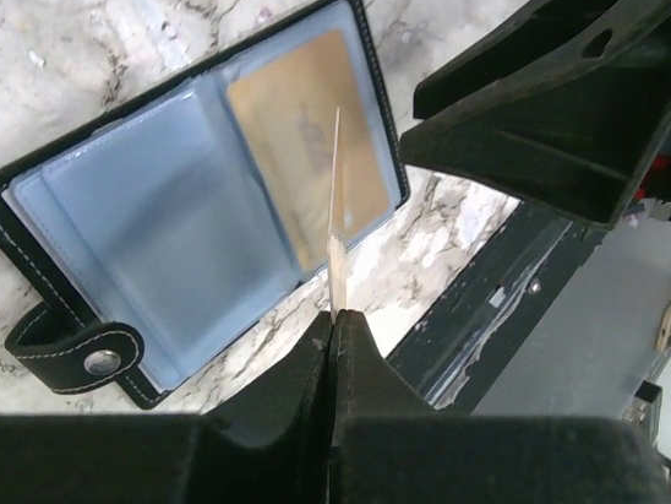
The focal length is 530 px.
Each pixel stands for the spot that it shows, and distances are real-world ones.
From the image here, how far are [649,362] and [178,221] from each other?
770 millimetres

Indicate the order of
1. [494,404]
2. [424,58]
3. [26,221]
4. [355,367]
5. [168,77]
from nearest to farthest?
[355,367] < [26,221] < [168,77] < [424,58] < [494,404]

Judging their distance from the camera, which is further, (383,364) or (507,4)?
(507,4)

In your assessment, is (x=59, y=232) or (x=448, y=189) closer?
(x=59, y=232)

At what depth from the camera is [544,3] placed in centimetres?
17.5

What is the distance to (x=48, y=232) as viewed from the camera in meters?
0.159

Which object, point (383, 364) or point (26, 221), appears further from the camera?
point (26, 221)

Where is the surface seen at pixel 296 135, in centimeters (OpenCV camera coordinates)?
(-1.5, -4.5, 20.7)

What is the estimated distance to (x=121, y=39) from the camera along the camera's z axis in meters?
0.165

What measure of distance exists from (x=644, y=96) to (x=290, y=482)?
0.491 ft

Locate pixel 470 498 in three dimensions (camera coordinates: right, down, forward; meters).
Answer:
(0.008, 0.014, 0.030)

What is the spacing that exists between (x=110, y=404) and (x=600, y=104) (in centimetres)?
19.8

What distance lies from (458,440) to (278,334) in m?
0.219

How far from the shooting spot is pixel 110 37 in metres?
0.163

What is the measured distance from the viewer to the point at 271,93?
7.62 inches

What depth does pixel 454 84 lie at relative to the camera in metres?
0.203

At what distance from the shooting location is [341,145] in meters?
0.222

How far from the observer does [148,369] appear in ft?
0.646

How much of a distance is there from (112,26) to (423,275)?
20.5cm

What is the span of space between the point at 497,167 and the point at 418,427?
0.171 meters

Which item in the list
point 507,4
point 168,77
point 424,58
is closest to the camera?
point 168,77

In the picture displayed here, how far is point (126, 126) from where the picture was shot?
0.166 m

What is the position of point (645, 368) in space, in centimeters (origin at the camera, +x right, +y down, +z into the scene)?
(44.6, 16.7, 73.4)
